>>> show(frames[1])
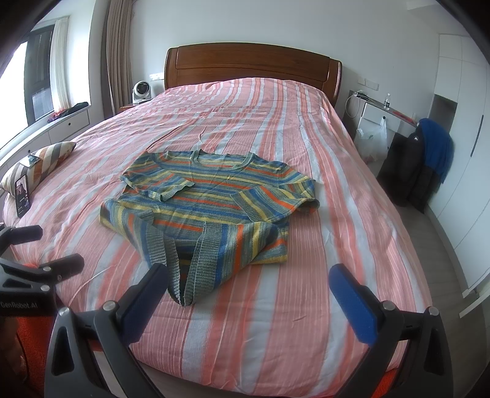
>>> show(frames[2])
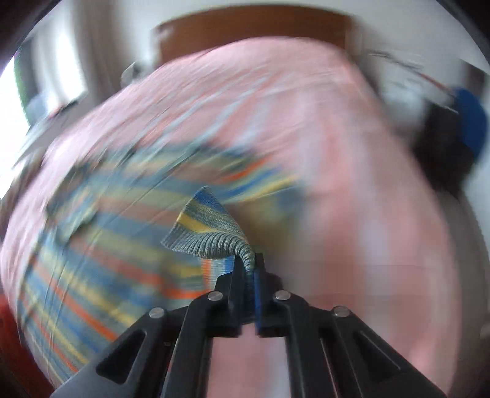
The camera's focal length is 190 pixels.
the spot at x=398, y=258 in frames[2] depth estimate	16 centimetres
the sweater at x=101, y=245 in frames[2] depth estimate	19 centimetres
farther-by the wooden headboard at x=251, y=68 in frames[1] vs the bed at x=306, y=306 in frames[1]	119 centimetres
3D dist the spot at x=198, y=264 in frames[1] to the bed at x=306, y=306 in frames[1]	16 centimetres
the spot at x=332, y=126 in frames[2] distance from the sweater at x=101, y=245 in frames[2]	43 centimetres
